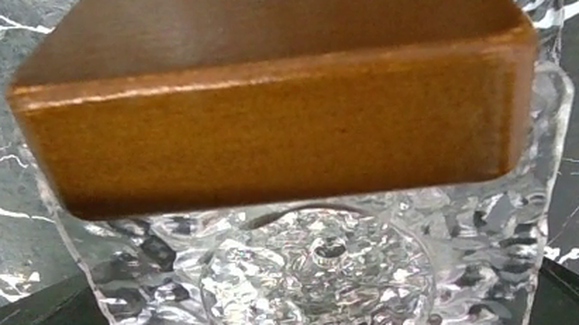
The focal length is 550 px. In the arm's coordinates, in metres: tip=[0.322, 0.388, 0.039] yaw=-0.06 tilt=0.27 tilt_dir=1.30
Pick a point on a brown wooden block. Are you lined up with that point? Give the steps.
Brown wooden block: pixel (331, 49)
Going straight down, the gripper lands at: (328, 250)
Error right in the picture ~ -0.001 m
Error up in the picture ~ 0.080 m
Picture right, in the arm's axes = (cos(yaw), sin(yaw)) = (cos(-0.06), sin(-0.06)) = (0.998, -0.060)
Picture up, in the arm's axes = (-sin(yaw), cos(yaw)) = (0.060, 0.998)
Move = error right * picture right + error up * picture up = -0.001 * (0.998, -0.060) + 0.080 * (0.060, 0.998) = (0.004, 0.080) m
New position = tip + move = (0.322, 0.388) + (0.004, 0.080) = (0.326, 0.468) m
Distance to move = sqrt(0.004**2 + 0.080**2) = 0.080 m
Lined up (within 0.02 m)? 0.080 >= 0.02, so no
